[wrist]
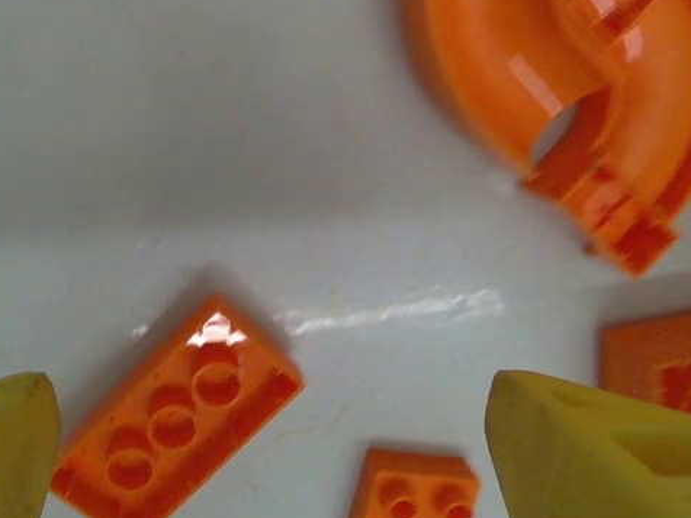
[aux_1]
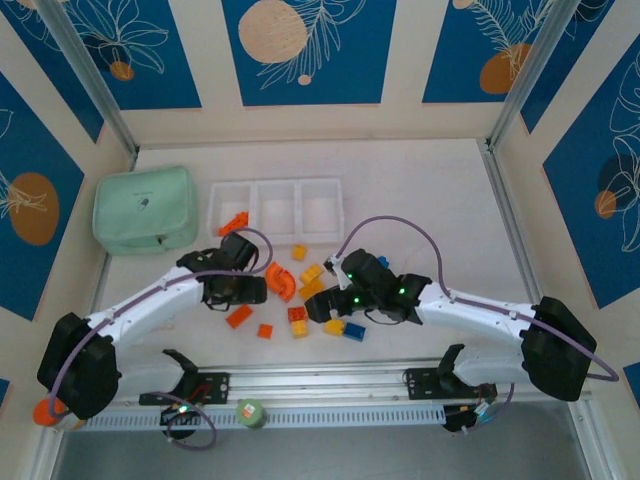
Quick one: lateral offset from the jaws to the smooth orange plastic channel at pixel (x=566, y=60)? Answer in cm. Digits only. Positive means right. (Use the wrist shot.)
+6.9
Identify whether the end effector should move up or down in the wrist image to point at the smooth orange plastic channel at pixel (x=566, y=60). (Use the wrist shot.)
up
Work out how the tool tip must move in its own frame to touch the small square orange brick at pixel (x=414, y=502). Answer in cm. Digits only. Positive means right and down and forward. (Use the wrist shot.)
[+4.0, +7.1, +3.3]
